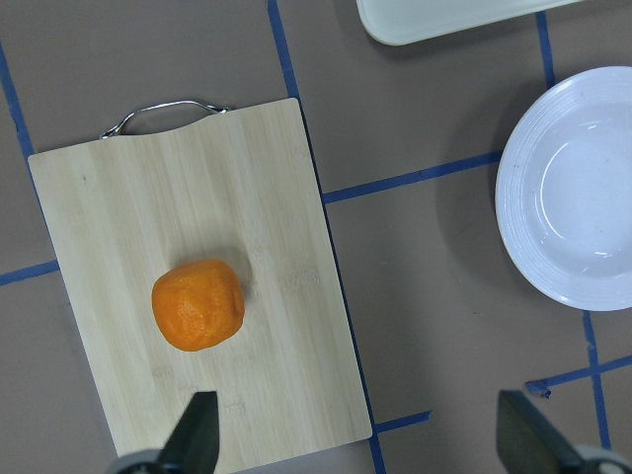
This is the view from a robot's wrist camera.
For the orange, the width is 7.0 centimeters.
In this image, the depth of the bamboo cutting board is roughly 41.4 centimeters.
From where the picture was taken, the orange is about 35.6 centimeters away.
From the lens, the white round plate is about 43.6 centimeters away.
